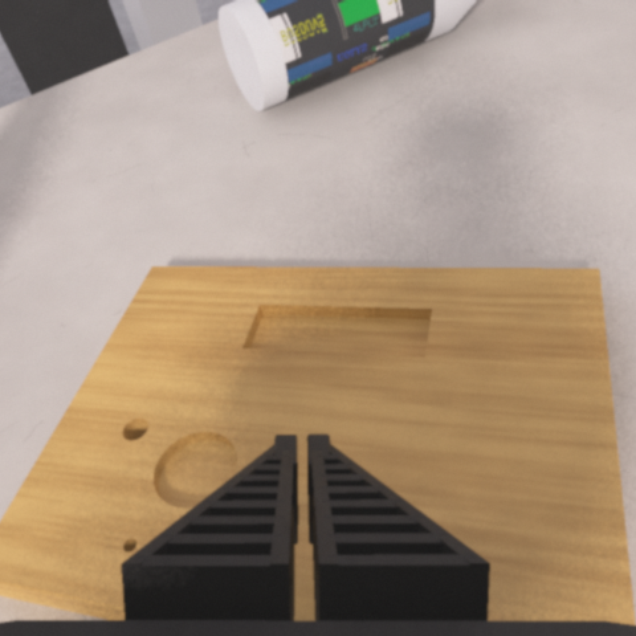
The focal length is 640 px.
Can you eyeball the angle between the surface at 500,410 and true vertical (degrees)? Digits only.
90
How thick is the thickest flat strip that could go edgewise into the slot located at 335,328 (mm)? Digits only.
22
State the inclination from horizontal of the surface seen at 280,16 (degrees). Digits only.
43
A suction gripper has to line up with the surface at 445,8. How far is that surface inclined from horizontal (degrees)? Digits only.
79
